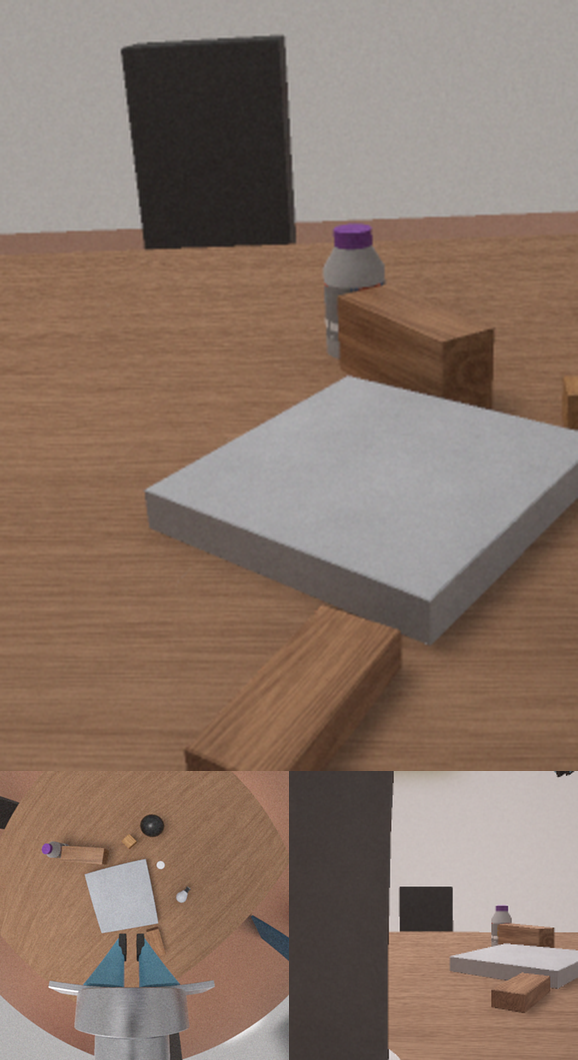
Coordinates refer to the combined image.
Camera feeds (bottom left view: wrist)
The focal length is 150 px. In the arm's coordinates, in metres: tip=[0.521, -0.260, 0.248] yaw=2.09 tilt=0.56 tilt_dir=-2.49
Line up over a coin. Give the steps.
Coin: pixel (160, 865)
Where the gripper would land: (140, 889)
Gap right in the image ≈ 0.060 m
Gap up in the image ≈ 0.072 m
Image right, in the arm's axes = (cos(yaw), sin(yaw)) = (cos(2.09), sin(2.09)) = (-0.496, 0.868)
Image up, in the arm's axes = (-sin(yaw), cos(yaw)) = (-0.868, -0.496)
Move = gap right × image right + gap up × image up = 0.060 × (-0.496, 0.868) + 0.072 × (-0.868, -0.496) = (-0.092, 0.016) m
Target = tip + move = (0.521, -0.260) + (-0.092, 0.016) = (0.429, -0.244) m
Length of the move = √((-0.092)² + 0.016²) = 0.093 m
Lined up before moving (within 0.02 m)? 0.093 ≥ 0.02, so no
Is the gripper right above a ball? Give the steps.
Ball: pixel (152, 825)
Where the gripper would land: (140, 889)
Gap right in the image ≈ 0.031 m
Gap up in the image ≈ 0.173 m
Image right, in the arm's axes = (cos(yaw), sin(yaw)) = (cos(2.09), sin(2.09)) = (-0.496, 0.868)
Image up, in the arm's axes = (-sin(yaw), cos(yaw)) = (-0.868, -0.496)
Move = gap right × image right + gap up × image up = 0.031 × (-0.496, 0.868) + 0.173 × (-0.868, -0.496) = (-0.166, -0.059) m
Target = tip + move = (0.521, -0.260) + (-0.166, -0.059) = (0.355, -0.319) m
Length of the move = √((-0.166)² + (-0.059)²) = 0.176 m
Lined up (within 0.02 m)? 0.176 ≥ 0.02, so no
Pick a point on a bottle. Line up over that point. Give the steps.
Bottle: pixel (53, 849)
Where the gripper would land: (140, 889)
Gap right in the image ≈ -0.233 m
Gap up in the image ≈ 0.126 m
Image right, in the arm's axes = (cos(yaw), sin(yaw)) = (cos(2.09), sin(2.09)) = (-0.496, 0.868)
Image up, in the arm's axes = (-sin(yaw), cos(yaw)) = (-0.868, -0.496)
Move = gap right × image right + gap up × image up = -0.233 × (-0.496, 0.868) + 0.126 × (-0.868, -0.496) = (0.006, -0.265) m
Target = tip + move = (0.521, -0.260) + (0.006, -0.265) = (0.527, -0.525) m
Length of the move = √(0.006² + (-0.265)²) = 0.265 m
Lined up before moving (within 0.02 m)? 0.265 ≥ 0.02, so no
